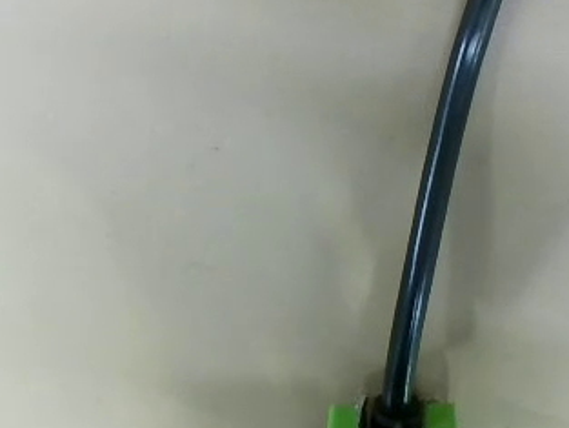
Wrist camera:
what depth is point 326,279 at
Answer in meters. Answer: 0.149 m
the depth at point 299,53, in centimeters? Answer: 13.5 cm
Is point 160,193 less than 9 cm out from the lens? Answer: no
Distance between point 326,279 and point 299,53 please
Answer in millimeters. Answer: 51 mm
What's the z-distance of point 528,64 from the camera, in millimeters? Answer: 126 mm
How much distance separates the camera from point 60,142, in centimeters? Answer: 15.2 cm
